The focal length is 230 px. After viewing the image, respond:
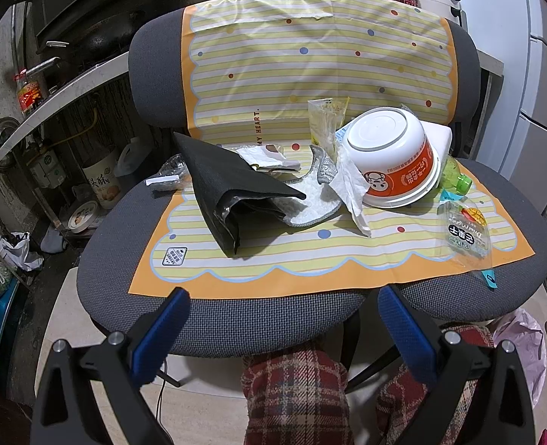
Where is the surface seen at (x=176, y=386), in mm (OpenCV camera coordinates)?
(-297, 488, 531)

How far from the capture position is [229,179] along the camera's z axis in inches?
8.82

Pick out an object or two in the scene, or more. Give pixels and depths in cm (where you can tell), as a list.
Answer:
- small clear wrapper (168, 179)
- grey-edged white cloth (307, 204): 30.4 cm
- crumpled white tissue (350, 189): 23.6 cm
- yellow packet (324, 118): 29.3 cm
- upturned orange-and-white noodle bowl (394, 162): 23.3 cm
- folded black bag (231, 189): 20.7 cm

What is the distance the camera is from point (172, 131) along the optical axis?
1.472 ft

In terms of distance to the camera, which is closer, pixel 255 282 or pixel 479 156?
pixel 255 282

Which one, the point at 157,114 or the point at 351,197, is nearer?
the point at 351,197

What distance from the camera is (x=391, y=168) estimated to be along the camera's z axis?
9.36 inches

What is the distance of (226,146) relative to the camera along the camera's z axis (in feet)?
1.53

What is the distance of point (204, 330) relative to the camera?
0.20 m

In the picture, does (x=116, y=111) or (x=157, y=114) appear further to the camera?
(x=116, y=111)

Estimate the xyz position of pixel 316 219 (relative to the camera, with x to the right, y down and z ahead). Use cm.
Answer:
(5.2, -0.4, 28.0)

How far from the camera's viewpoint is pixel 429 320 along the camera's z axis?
7.1 centimetres

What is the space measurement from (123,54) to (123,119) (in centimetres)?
56.2

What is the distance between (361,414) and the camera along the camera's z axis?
0.44 meters

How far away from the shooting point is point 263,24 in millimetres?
319

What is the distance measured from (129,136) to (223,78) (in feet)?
2.58

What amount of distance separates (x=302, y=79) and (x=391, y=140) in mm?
228

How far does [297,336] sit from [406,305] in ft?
0.47
